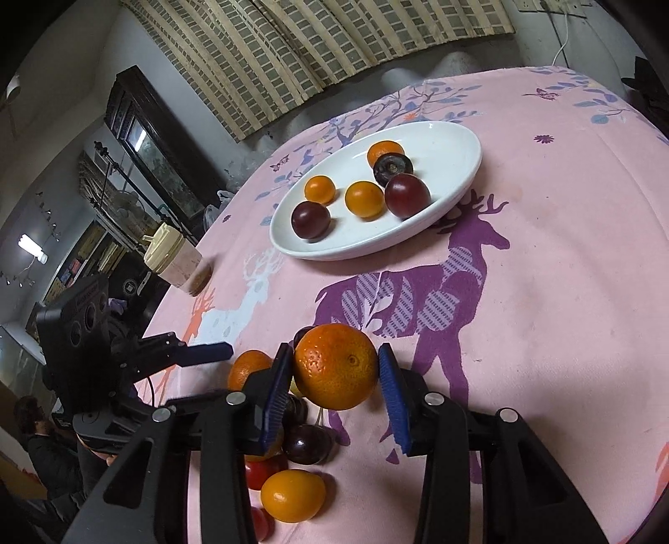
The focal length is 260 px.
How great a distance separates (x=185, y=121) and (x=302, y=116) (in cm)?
86.2

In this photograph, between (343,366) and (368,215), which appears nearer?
(343,366)

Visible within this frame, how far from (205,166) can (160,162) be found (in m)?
0.342

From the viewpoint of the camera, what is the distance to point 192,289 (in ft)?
1.301

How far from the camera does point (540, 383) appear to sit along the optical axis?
94 mm

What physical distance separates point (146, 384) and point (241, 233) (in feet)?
1.043

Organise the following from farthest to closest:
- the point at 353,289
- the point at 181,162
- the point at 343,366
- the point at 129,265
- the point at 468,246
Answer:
1. the point at 129,265
2. the point at 181,162
3. the point at 353,289
4. the point at 468,246
5. the point at 343,366

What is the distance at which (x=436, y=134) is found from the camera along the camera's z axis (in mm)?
262

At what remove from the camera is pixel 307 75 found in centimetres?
71.3

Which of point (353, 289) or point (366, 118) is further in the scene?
point (366, 118)

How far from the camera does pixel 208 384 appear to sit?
0.237 metres

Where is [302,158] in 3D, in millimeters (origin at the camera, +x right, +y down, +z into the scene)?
(-76, -281, 523)

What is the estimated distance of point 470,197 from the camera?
0.650 feet

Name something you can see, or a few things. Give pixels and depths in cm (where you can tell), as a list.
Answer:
- white oval plate (335, 251): 19.2 cm
- cream lid (164, 245): 34.1 cm
- small orange fruit (293, 496): 10.0 cm
- mandarin (251, 368)

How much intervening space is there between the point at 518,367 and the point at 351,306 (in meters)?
0.128

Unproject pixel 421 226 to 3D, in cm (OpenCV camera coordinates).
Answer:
(6.3, -4.3, 17.9)

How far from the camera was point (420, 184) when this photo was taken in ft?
0.620

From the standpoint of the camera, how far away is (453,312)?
14.9 cm
